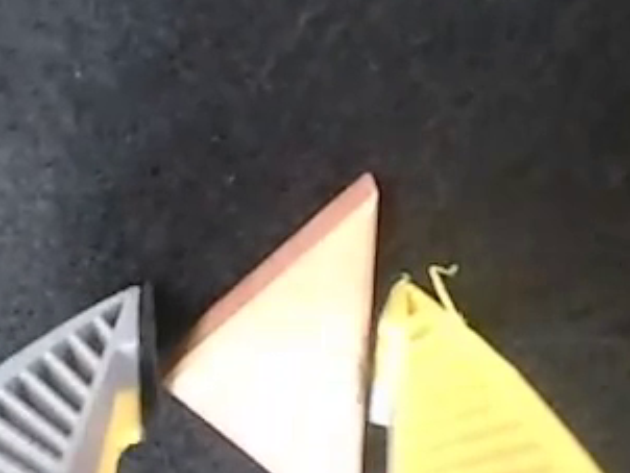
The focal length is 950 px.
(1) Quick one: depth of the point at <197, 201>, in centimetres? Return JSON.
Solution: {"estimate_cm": 10.6}
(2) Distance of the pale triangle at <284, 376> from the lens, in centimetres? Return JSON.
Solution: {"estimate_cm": 11.4}
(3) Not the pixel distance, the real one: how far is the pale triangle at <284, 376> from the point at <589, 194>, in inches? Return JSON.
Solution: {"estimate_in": 1.6}
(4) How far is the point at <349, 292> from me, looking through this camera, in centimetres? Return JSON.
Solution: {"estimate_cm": 11.0}
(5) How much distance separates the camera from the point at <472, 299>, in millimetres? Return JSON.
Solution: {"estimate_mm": 117}
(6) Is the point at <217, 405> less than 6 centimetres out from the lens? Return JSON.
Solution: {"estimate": false}
